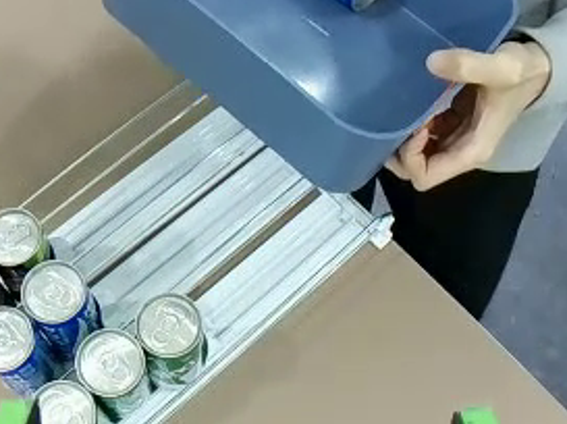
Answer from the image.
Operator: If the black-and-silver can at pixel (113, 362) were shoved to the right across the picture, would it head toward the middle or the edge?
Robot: the middle
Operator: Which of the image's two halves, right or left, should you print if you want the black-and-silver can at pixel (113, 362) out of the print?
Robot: right
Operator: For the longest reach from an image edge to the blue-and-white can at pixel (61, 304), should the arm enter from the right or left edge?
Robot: right
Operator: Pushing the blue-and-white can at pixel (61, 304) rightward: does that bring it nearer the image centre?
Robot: yes
